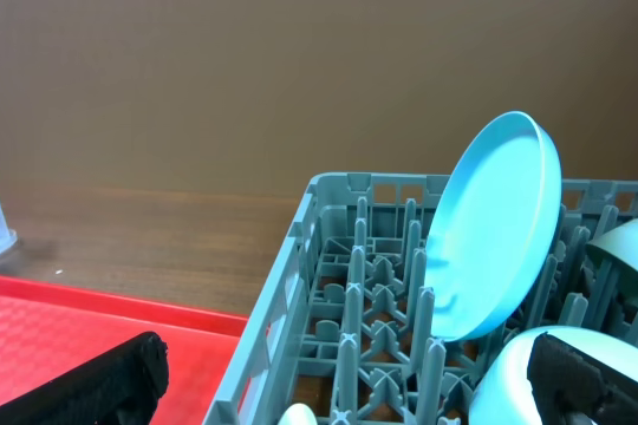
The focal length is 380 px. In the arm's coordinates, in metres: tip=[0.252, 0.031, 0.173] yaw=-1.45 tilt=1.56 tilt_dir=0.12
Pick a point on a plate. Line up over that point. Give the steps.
Plate: pixel (493, 224)
Where the gripper would land: below the picture
Offset right in the picture ≈ 0.122 m
Offset up in the picture ≈ 0.220 m
Picture right, in the arm's axes = (cos(yaw), sin(yaw)) = (cos(-1.45), sin(-1.45)) = (0.121, -0.993)
Picture up, in the arm's axes = (-sin(yaw), cos(yaw)) = (0.993, 0.121)
Move = offset right · picture right + offset up · picture up = 0.122 · (0.121, -0.993) + 0.220 · (0.993, 0.121) = (0.233, -0.095) m
Goal = tip + move = (0.252, 0.031) + (0.233, -0.095) = (0.485, -0.064) m
Distance to move = √(0.233² + (-0.095)²) = 0.252 m
Lined up before moving (within 0.02 m)? 0.252 ≥ 0.02, so no
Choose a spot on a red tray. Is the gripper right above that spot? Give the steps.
Red tray: pixel (67, 325)
Where the gripper would land: below the picture
Offset right in the picture ≈ -0.272 m
Offset up in the picture ≈ 0.212 m
Picture right, in the arm's axes = (cos(yaw), sin(yaw)) = (cos(-1.45), sin(-1.45)) = (0.121, -0.993)
Picture up, in the arm's axes = (-sin(yaw), cos(yaw)) = (0.993, 0.121)
Move = offset right · picture right + offset up · picture up = -0.272 · (0.121, -0.993) + 0.212 · (0.993, 0.121) = (0.178, 0.296) m
Goal = tip + move = (0.252, 0.031) + (0.178, 0.296) = (0.430, 0.327) m
Distance to move = √(0.178² + 0.296²) = 0.345 m
Lined up (within 0.02 m)? 0.345 ≥ 0.02, so no
